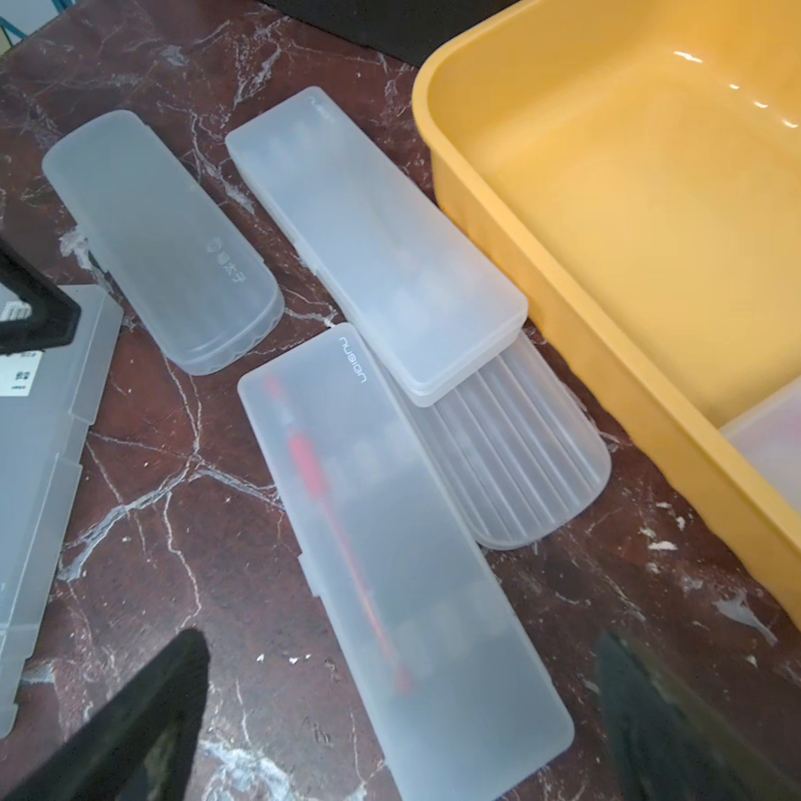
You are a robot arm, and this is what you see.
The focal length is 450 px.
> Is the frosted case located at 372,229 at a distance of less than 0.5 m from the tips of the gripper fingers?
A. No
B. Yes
B
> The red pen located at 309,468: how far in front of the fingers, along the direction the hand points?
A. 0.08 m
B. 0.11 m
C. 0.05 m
B
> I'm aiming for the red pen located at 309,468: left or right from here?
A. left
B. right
A
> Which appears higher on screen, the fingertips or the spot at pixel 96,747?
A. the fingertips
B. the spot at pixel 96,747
A
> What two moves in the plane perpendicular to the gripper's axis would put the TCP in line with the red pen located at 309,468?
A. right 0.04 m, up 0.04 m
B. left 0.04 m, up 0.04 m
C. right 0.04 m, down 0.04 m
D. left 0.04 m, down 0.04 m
D
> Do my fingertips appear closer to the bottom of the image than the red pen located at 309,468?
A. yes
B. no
A
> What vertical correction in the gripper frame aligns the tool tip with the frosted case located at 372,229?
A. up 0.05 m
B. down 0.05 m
A
